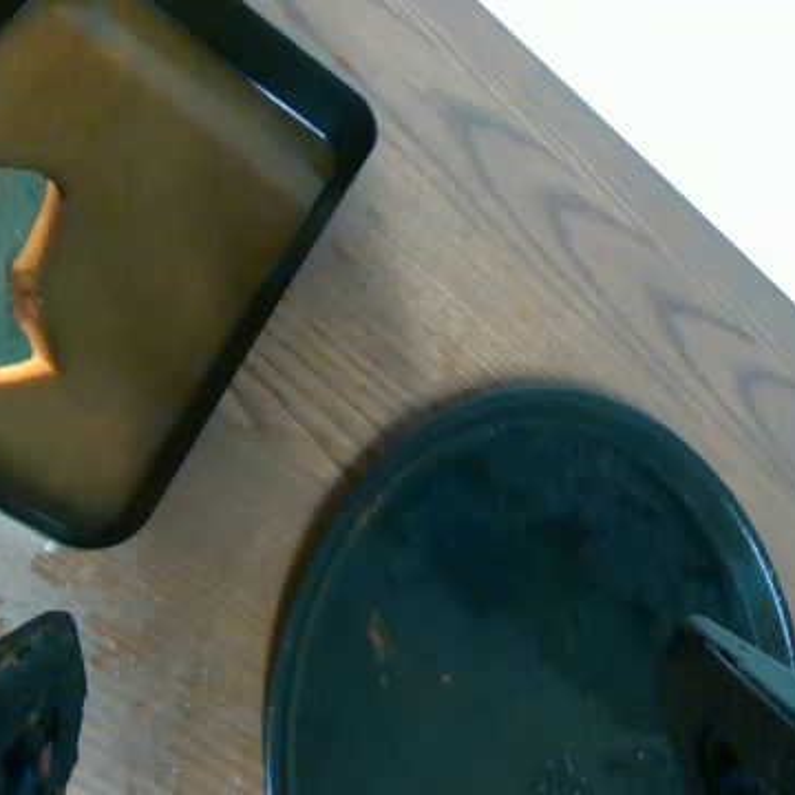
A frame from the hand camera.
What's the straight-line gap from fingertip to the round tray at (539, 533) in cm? 33.8 cm.
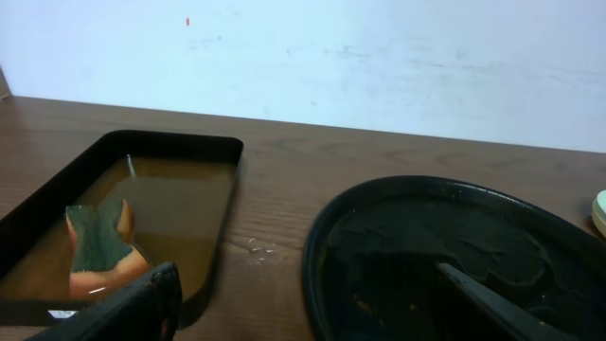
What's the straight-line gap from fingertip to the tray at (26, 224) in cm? 32.1 cm.
